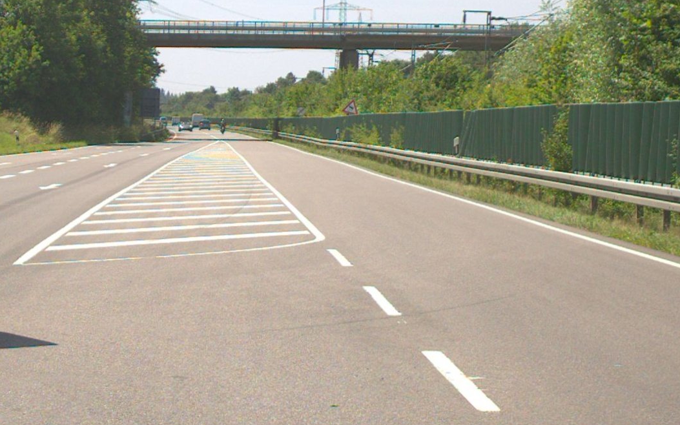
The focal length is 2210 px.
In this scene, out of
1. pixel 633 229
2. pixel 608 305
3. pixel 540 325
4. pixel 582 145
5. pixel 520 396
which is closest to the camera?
pixel 520 396

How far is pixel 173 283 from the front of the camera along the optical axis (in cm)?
2076

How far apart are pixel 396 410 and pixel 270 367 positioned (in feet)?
6.83

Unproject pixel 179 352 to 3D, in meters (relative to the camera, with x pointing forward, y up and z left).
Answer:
(14.53, -0.91, 1.05)

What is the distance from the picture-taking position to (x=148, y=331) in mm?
15916

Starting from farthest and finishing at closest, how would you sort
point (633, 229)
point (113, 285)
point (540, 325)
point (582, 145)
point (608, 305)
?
point (582, 145)
point (633, 229)
point (113, 285)
point (608, 305)
point (540, 325)

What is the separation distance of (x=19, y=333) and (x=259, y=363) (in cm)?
250

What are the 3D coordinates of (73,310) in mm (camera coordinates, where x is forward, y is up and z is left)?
(17688, -783, 2131)

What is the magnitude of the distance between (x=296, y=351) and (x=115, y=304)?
13.3 feet

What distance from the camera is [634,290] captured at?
20569mm

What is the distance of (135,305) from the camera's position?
60.3ft

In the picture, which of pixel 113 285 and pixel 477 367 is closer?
pixel 477 367

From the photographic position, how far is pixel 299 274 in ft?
72.1

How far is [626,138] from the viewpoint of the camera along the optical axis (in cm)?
3680

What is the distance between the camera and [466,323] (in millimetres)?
16976

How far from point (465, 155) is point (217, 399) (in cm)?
4543

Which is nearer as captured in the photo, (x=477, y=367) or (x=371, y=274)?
(x=477, y=367)

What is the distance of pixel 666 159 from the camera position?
110 ft

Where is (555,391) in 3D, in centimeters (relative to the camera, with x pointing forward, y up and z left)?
(1282, -102, -124)

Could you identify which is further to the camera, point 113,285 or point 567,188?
point 567,188

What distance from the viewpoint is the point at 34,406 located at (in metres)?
11.7

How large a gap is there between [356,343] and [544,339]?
139 cm

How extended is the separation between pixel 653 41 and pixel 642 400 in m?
34.4
